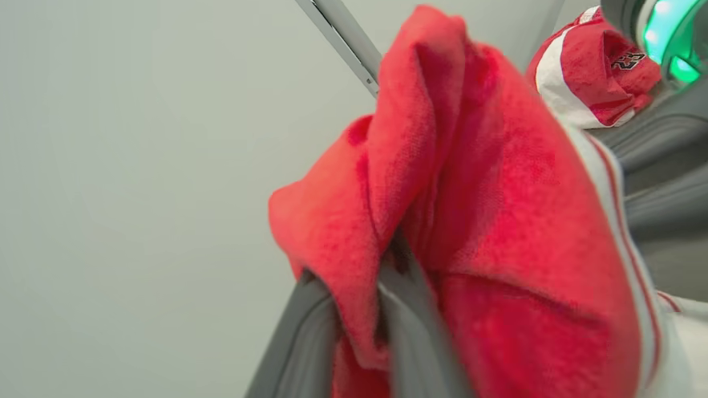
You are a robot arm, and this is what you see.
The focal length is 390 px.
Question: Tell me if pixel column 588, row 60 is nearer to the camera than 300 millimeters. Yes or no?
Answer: no

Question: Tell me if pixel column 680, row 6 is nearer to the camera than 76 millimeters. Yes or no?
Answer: no

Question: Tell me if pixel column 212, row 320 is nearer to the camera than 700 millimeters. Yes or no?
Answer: yes

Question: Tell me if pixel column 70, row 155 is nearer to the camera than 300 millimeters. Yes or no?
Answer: no

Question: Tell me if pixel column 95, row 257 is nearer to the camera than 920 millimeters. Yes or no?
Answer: yes

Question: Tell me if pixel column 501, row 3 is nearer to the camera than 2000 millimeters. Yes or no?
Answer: yes

